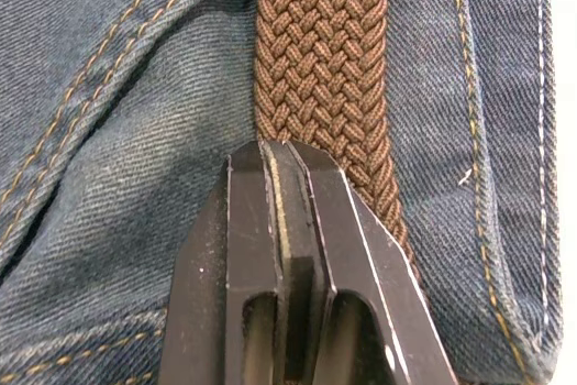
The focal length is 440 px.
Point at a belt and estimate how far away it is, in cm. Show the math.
Position in the image: (324, 36)
Endpoints: (254, 68), (385, 64)
Size in pixels = √((385 - 254)² + (68 - 64)²) = 131 px
True size ≈ 2.9 cm
Depth = focal length · true size / size in pixels = 440 · 2.9 / 131 = 9.7 cm
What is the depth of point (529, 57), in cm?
9.9
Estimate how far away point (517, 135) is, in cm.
10.1
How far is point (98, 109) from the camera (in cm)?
9.0
